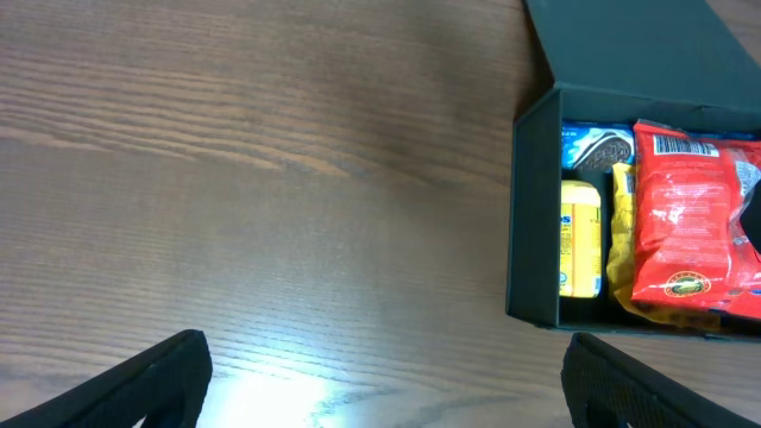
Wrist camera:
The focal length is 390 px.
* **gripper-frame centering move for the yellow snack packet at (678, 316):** 0.246 meters right / 0.143 meters down.
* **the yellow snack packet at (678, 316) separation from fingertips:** 0.335 meters.
